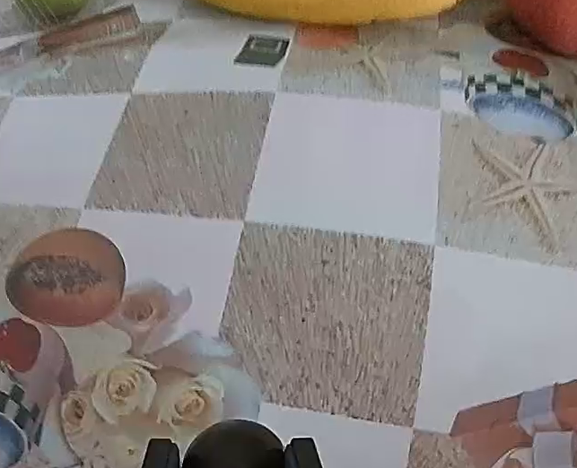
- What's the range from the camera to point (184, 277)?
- 189 millimetres
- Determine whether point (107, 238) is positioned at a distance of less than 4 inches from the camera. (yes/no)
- no
